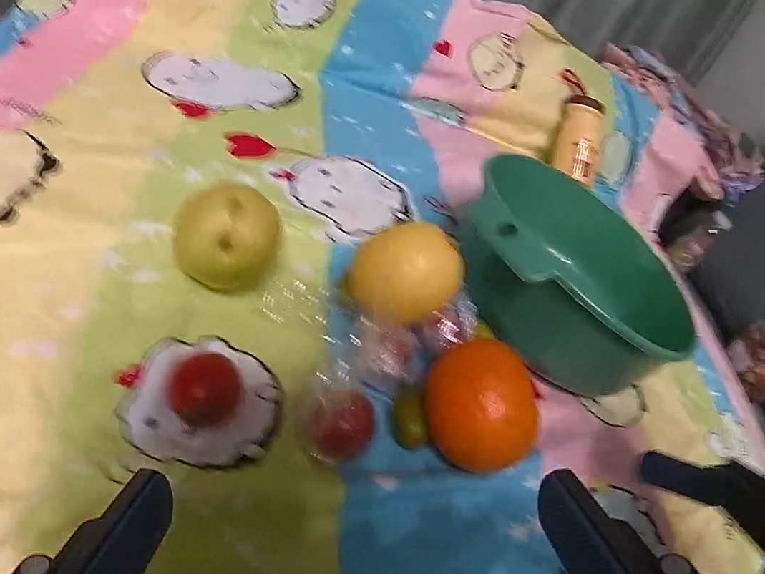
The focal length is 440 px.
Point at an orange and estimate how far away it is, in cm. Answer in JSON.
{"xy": [480, 408], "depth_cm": 18.1}
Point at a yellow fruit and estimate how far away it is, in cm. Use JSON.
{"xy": [404, 272], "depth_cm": 20.6}
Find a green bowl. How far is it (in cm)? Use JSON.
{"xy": [544, 227], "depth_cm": 35.9}
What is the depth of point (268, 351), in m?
0.213
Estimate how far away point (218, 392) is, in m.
0.168
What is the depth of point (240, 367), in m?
0.201
